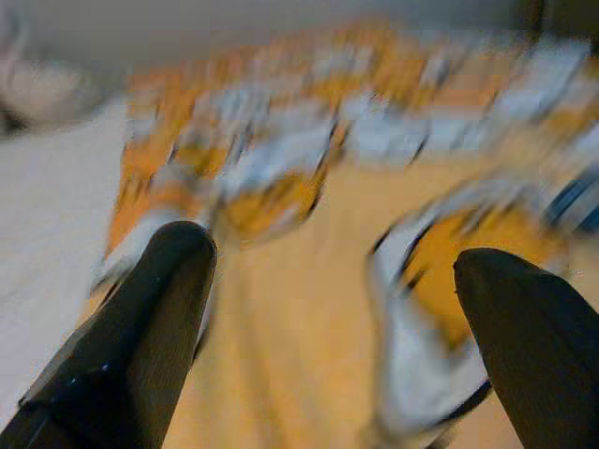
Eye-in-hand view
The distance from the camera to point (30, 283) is 0.43 metres.
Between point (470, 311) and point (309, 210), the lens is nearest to point (470, 311).
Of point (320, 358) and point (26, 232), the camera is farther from point (26, 232).
